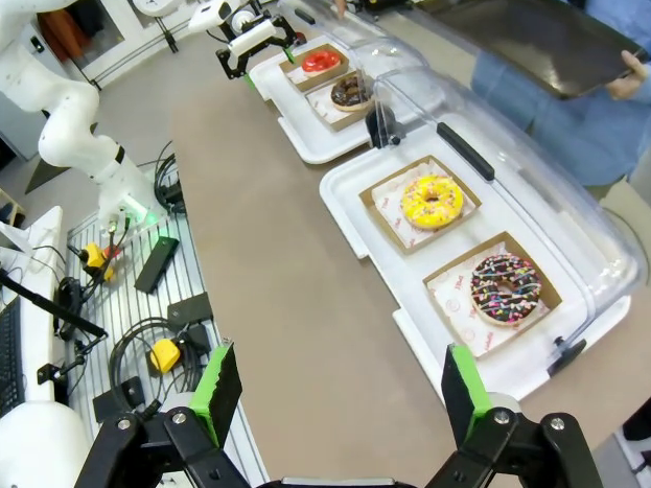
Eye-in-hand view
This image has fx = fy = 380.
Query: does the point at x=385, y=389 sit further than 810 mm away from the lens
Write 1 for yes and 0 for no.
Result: 0
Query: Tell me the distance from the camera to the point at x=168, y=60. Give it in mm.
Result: 3338 mm
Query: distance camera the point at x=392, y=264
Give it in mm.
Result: 535 mm
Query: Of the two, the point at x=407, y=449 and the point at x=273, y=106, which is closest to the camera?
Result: the point at x=407, y=449
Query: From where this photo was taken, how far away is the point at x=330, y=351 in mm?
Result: 500 mm
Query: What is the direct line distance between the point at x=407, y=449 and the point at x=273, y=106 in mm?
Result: 749 mm
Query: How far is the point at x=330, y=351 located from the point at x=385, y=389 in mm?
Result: 91 mm
